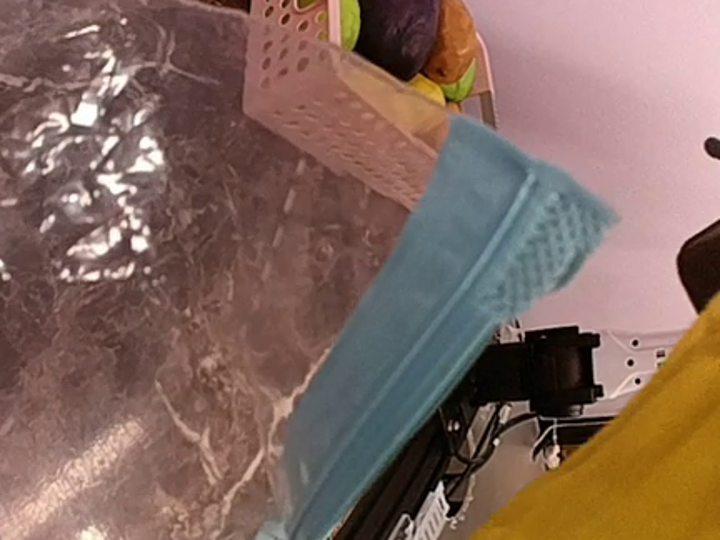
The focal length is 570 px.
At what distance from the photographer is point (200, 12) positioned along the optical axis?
33.1 cm

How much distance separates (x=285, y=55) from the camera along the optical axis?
0.339 meters

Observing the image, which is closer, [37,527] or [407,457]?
[37,527]

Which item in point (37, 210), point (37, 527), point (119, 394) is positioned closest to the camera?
point (37, 527)

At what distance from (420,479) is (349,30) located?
0.376 m

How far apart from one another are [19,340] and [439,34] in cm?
40.2

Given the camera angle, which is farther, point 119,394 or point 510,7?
point 510,7

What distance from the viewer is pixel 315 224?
406 millimetres

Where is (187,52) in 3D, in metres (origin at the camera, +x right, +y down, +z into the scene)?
(-0.101, -0.132, 0.316)

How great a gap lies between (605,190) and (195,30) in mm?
541

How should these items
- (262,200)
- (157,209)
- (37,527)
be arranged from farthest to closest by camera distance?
(262,200)
(157,209)
(37,527)

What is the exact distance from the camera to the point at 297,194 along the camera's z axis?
0.392 meters

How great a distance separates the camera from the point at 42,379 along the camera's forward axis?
215 mm

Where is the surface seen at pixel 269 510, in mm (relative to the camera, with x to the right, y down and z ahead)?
(-52, 146, 323)

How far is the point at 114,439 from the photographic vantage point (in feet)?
0.793

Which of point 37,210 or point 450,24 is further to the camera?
point 450,24

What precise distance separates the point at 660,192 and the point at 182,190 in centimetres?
58.5

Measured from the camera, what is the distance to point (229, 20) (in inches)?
13.94

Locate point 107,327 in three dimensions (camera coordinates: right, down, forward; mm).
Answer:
(-117, 27, 248)

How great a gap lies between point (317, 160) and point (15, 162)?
23.8 cm

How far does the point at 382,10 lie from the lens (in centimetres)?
39.4

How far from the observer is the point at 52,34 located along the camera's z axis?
23.5 centimetres

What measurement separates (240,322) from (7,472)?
16.2cm
